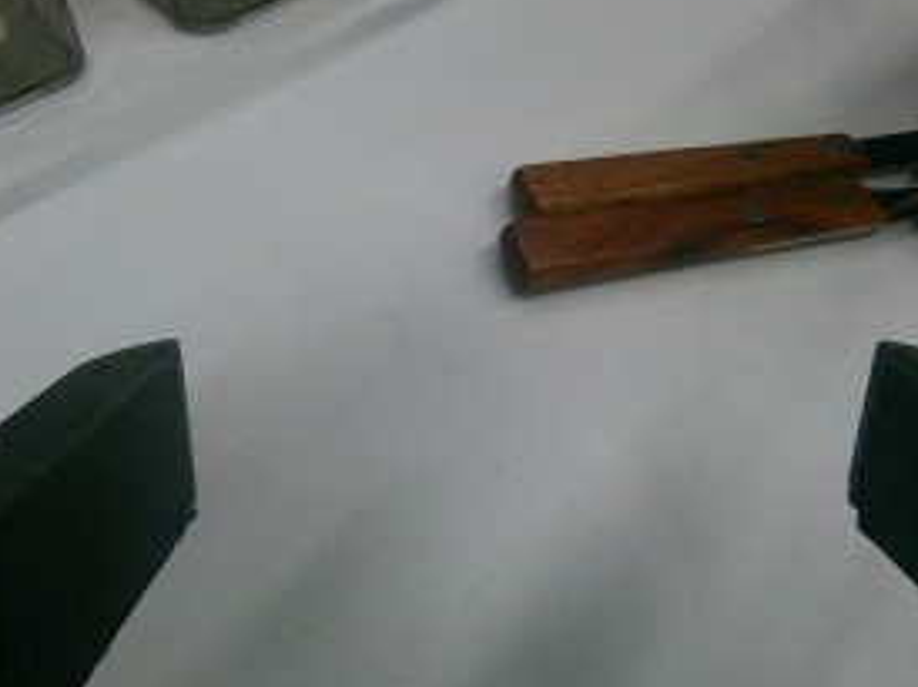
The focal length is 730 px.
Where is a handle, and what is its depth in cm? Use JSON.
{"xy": [561, 249], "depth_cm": 16.2}
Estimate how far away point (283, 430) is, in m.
0.138
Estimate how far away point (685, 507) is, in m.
0.138
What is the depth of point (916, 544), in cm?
7.8
